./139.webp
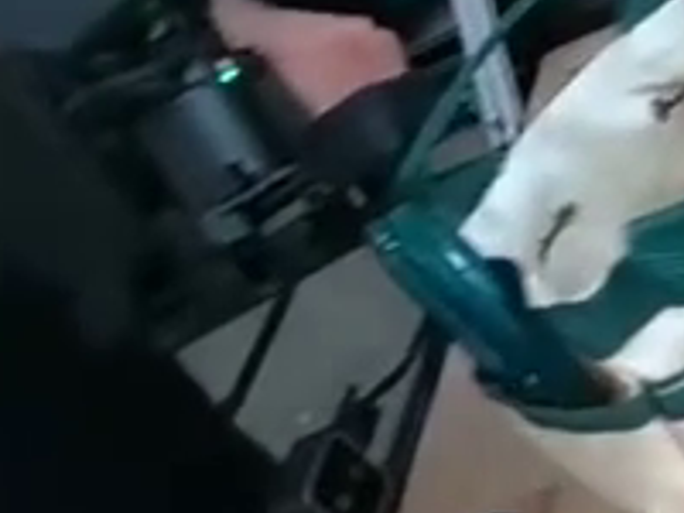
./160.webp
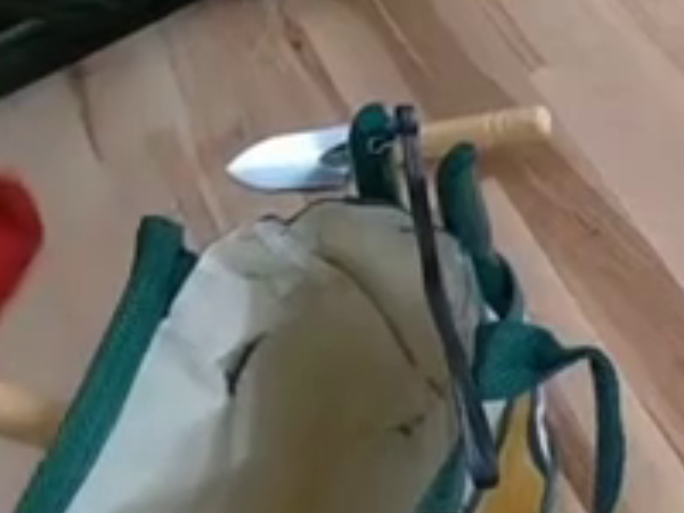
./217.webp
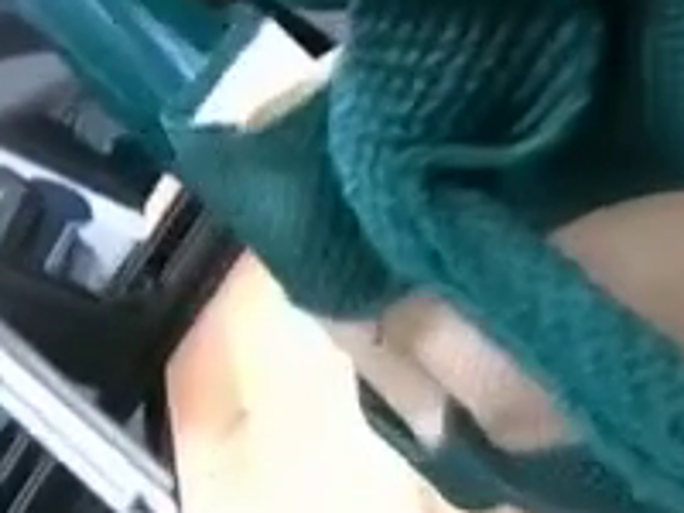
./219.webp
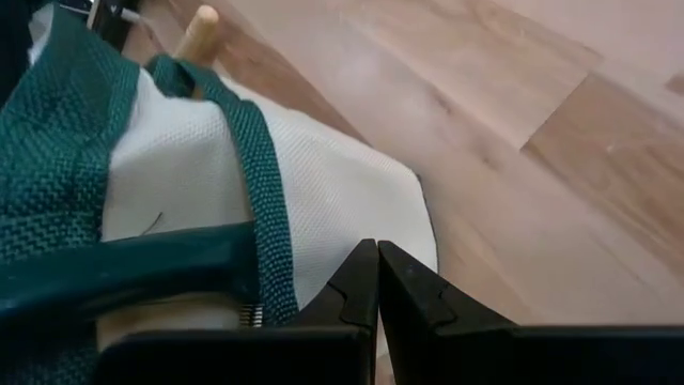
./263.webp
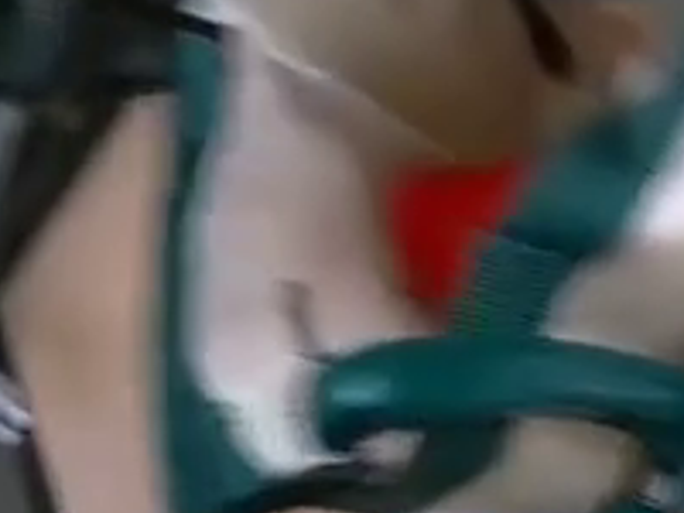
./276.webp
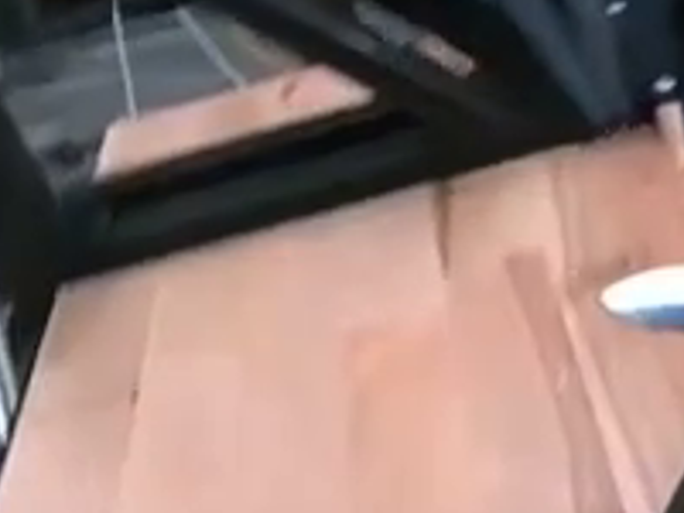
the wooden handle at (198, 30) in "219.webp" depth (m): 0.280
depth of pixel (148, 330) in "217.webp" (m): 0.581
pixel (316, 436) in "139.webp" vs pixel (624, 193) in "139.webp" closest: pixel (624, 193) in "139.webp"
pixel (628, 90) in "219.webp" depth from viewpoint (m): 0.122
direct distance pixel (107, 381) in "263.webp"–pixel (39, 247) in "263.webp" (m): 0.143
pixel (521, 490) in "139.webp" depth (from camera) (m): 0.495
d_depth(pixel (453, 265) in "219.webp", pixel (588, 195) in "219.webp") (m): 0.030
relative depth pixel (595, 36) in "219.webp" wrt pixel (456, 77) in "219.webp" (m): -0.033
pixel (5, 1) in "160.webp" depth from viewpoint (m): 0.682
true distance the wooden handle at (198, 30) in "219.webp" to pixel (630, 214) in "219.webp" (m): 0.308
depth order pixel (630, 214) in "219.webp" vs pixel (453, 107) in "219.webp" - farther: pixel (453, 107) in "219.webp"
